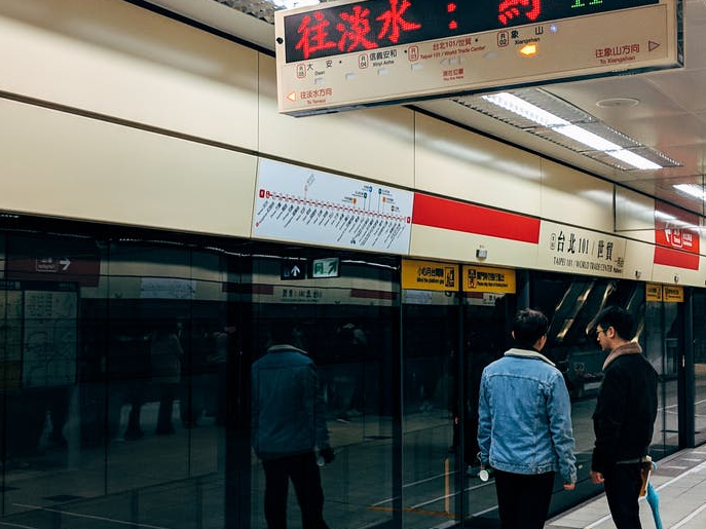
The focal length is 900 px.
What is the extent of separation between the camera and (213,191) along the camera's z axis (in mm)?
3867

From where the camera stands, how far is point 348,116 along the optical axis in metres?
4.80

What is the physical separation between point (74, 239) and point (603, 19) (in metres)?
2.04

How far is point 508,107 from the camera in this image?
544 cm

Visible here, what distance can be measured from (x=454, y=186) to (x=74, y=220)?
3080 mm

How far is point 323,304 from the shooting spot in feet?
15.3

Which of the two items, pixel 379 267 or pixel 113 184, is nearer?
pixel 113 184

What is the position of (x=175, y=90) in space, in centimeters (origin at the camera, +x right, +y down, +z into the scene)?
(-73, -71, 369)

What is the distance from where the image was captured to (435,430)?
6.03 meters

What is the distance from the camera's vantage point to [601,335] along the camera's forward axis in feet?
16.4

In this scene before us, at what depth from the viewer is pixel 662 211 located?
9507mm

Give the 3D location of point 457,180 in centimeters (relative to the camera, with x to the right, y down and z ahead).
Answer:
(69, -55, 589)

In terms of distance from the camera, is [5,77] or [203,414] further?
[203,414]

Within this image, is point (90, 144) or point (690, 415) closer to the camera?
point (90, 144)

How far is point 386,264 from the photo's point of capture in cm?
519

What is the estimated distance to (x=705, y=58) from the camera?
4.72 meters

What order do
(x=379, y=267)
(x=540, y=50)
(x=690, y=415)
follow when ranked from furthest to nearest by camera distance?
(x=690, y=415) > (x=379, y=267) > (x=540, y=50)

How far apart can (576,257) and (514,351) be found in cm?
359

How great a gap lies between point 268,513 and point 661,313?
6934 mm

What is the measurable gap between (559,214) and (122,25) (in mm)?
4715

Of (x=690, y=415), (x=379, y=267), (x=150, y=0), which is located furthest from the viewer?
(x=690, y=415)

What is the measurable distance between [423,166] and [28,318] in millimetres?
2908

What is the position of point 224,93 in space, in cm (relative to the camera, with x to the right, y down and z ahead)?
(-56, -75, 396)
